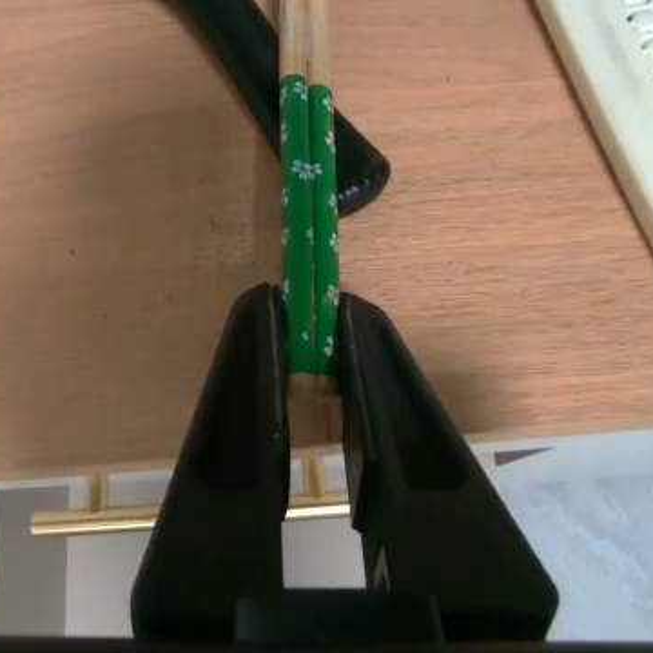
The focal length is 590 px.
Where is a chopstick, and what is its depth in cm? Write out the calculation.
Position in the image: (312, 216)
Opposite edges: (283, 197), (336, 196)
Size in the image = sqrt((336 - 283)^2 + (197 - 196)^2) = 53 px
True size: about 1.2 cm
Depth = focal length * true size / size in the image = 590 * 1.2 / 53 = 13.4 cm
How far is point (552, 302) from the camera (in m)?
0.146
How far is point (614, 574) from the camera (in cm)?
80.8
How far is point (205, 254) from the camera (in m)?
0.154
